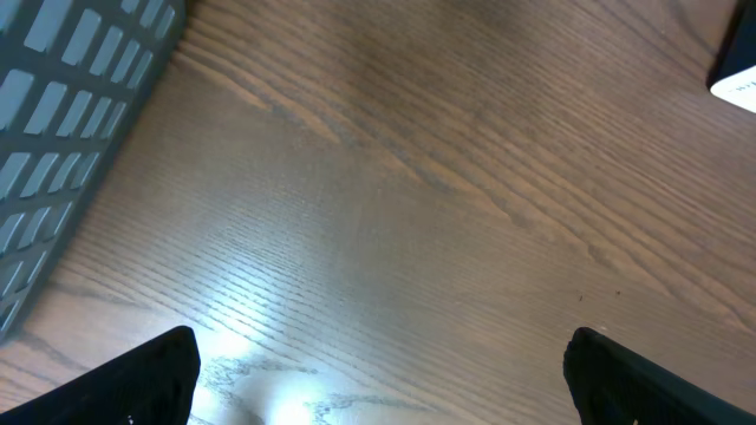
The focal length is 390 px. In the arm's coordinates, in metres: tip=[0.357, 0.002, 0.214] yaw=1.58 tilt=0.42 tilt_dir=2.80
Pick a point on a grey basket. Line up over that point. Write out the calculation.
Grey basket: at (85, 47)
Spot straight below the gripper: (338, 236)
Error right in the image ≈ -0.125 m
Error up in the image ≈ 0.105 m
Image right, in the arm's axes = (cos(yaw), sin(yaw)) = (cos(1.58), sin(1.58)) = (-0.009, 1.000)
Image up, in the arm's axes = (-sin(yaw), cos(yaw)) = (-1.000, -0.009)
Move = error right · image right + error up · image up = -0.125 · (-0.009, 1.000) + 0.105 · (-1.000, -0.009) = (-0.104, -0.126) m
Goal = tip + move = (0.357, 0.002) + (-0.104, -0.126) = (0.253, -0.124) m
Distance to move = √((-0.104)² + (-0.126)²) = 0.163 m
Lined up to begin with (within 0.02 m)? 0.163 ≥ 0.02, so no
